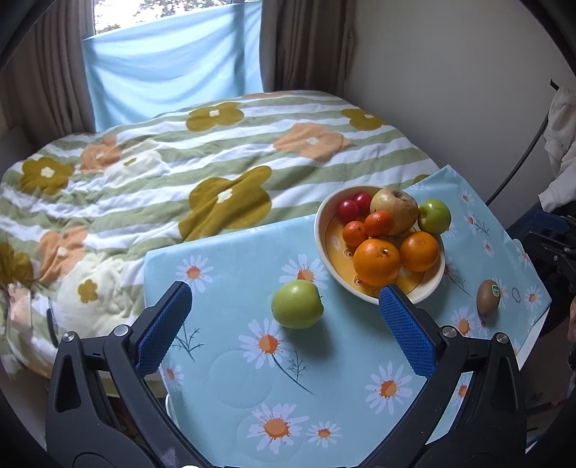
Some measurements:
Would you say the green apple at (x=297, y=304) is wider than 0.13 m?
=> No.
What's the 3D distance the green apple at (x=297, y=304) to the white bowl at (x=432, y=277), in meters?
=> 0.195
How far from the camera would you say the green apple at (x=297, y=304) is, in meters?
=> 0.205
